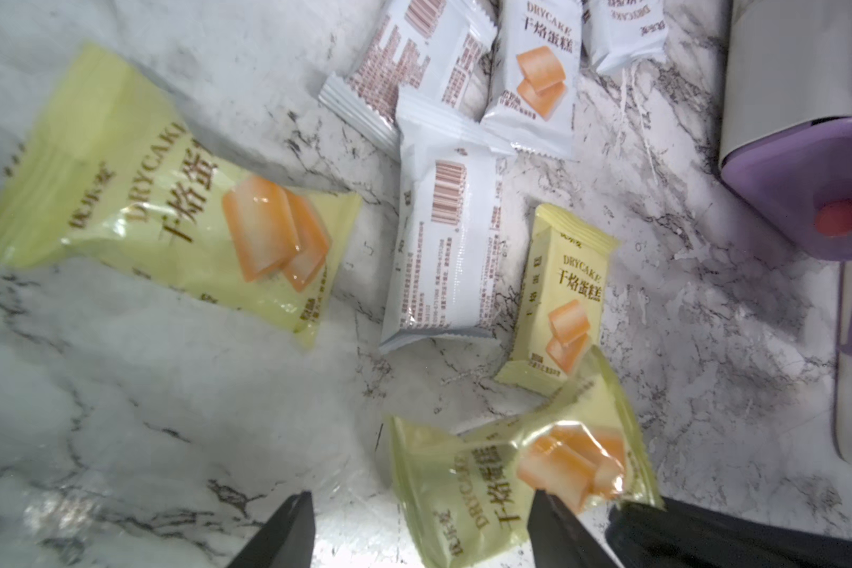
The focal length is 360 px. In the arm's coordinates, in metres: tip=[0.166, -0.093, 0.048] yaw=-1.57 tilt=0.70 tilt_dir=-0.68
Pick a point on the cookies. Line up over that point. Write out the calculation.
Cookies: at (447, 249)
Going straight down, the gripper lands at: (364, 461)
Error right in the image ≈ 0.025 m
Error up in the image ≈ 0.073 m
Image right, in the arm's axes = (cos(yaw), sin(yaw)) = (cos(-1.57), sin(-1.57)) = (0.001, -1.000)
Image up, in the arm's axes = (-sin(yaw), cos(yaw)) = (1.000, 0.001)
Move = error right × image right + error up × image up = 0.025 × (0.001, -1.000) + 0.073 × (1.000, 0.001) = (0.073, -0.025) m
New position = tip + move = (0.166, -0.093) + (0.073, -0.025) = (0.239, -0.118) m
Distance to move = √(0.073² + (-0.025)²) = 0.077 m
Lined up to begin with (within 0.02 m)? 0.077 ≥ 0.02, so no
